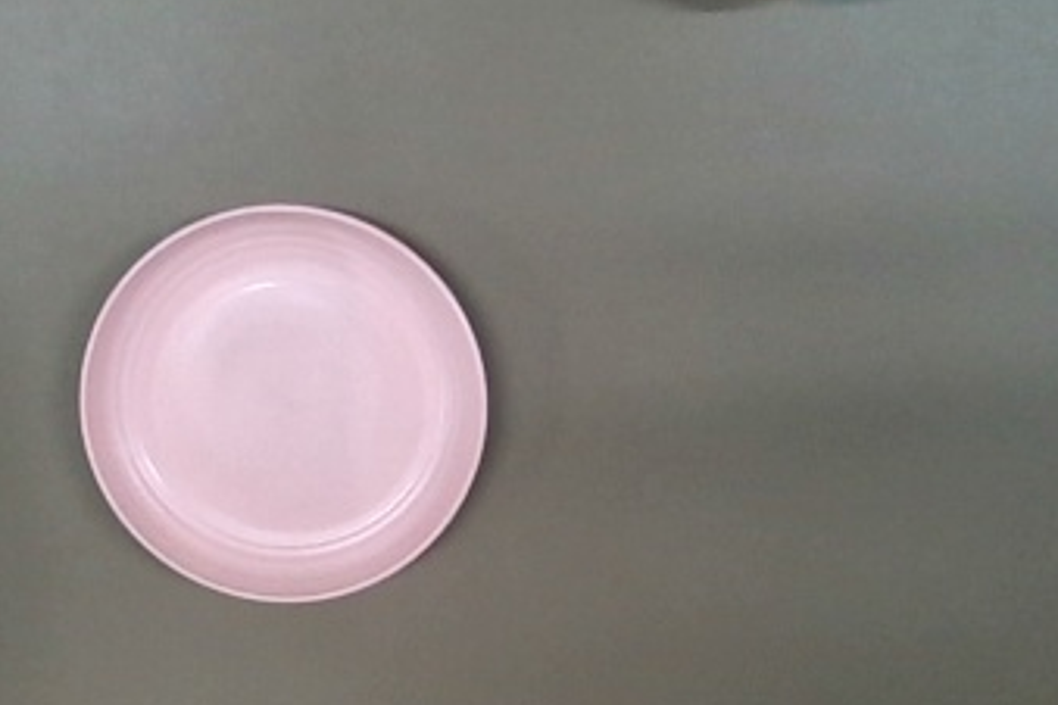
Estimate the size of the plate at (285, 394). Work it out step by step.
Real size ≈ 19.8 cm
Edge pixels: (82, 403), (485, 403)
Apparent size = 485 - 82 = 403 px
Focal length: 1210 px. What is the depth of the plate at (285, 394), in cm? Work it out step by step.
Depth = focal length * real size / apparent size = 1210 * 19.8 / 403 = 59.4 cm
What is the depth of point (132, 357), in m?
0.600
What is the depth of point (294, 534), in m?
0.618
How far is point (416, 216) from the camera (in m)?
0.594
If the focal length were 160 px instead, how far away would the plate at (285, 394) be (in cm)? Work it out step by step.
Depth = focal length * real size / apparent size = 160 * 19.8 / 403 = 7.9 cm
